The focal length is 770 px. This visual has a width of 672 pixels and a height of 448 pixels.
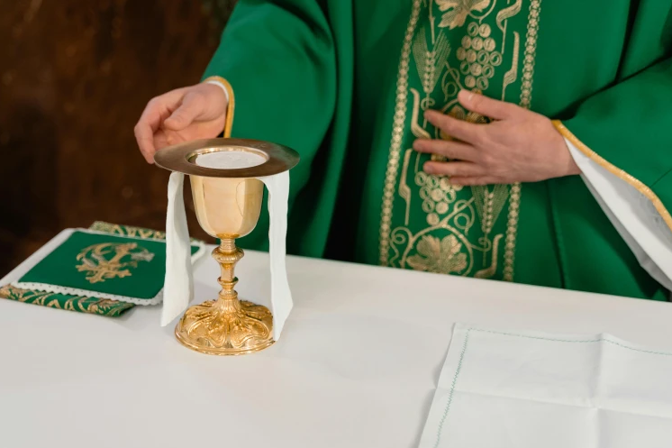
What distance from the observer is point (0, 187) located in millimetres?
2465

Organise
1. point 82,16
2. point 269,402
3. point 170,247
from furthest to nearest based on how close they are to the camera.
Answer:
point 82,16
point 170,247
point 269,402

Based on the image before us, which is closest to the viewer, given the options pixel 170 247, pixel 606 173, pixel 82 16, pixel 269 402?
pixel 269 402

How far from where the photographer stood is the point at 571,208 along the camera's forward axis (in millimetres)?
1168

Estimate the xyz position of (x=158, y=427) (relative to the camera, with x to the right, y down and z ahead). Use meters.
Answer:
(-0.16, 0.18, 0.68)

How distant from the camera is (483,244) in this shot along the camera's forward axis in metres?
1.22

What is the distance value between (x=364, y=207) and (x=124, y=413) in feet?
2.14

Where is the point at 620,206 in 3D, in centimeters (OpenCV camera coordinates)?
(40, -2, 109)

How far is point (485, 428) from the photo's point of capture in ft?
2.25

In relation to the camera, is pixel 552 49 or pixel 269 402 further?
pixel 552 49

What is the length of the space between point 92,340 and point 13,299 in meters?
0.15

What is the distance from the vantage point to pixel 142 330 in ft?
2.79

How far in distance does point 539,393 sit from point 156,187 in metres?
2.02

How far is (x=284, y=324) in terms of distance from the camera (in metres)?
0.86

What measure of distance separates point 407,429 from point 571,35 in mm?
692

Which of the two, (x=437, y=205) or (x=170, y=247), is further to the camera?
(x=437, y=205)

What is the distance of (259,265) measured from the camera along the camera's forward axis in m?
1.03

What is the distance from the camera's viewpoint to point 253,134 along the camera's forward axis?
115cm

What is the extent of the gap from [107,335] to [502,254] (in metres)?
0.65

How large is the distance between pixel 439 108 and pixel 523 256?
27 cm

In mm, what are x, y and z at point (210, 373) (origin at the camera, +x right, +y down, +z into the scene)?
(-125, 149, 767)

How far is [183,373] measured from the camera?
2.51 ft

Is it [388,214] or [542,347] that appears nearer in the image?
[542,347]
